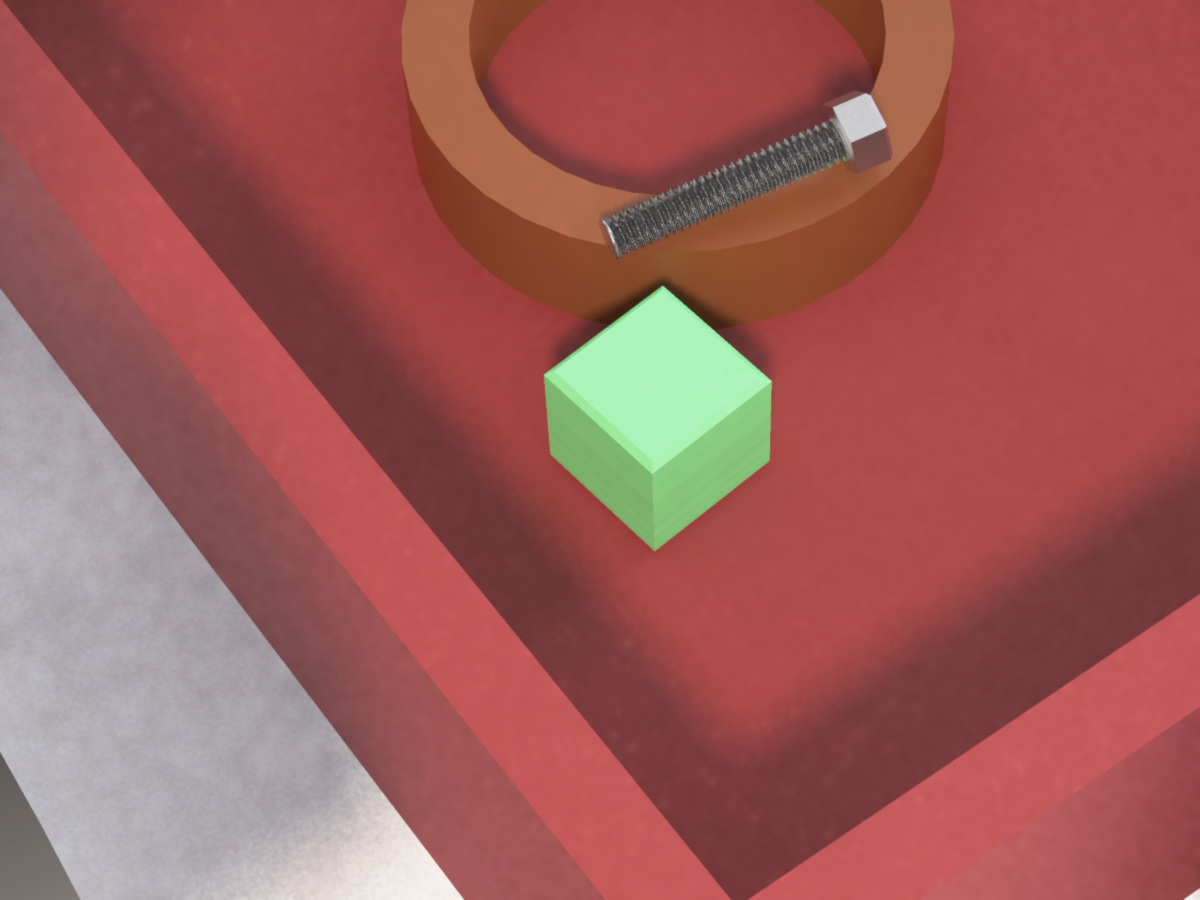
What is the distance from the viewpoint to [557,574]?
0.55 metres

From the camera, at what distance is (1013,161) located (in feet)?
1.94

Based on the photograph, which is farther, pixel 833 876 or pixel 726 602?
pixel 726 602

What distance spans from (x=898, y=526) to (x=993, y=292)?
5.3cm

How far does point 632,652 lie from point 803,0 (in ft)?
0.48

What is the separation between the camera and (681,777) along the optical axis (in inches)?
20.66

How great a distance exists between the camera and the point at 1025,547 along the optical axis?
0.55 metres

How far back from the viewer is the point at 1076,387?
0.56 meters

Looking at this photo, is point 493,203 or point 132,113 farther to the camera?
point 132,113

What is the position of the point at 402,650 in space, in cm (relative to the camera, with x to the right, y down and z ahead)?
(-2.9, 2.9, 46.0)

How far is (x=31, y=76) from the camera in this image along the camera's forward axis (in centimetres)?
51.7

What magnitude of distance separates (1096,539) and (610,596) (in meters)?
0.08

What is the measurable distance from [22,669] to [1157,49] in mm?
242

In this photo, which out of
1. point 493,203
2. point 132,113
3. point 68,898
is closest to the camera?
point 68,898

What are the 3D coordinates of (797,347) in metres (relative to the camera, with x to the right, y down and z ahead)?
(0.035, -0.018, 0.571)

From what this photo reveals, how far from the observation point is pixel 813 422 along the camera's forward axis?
0.56m

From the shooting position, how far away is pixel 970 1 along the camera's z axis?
614 millimetres
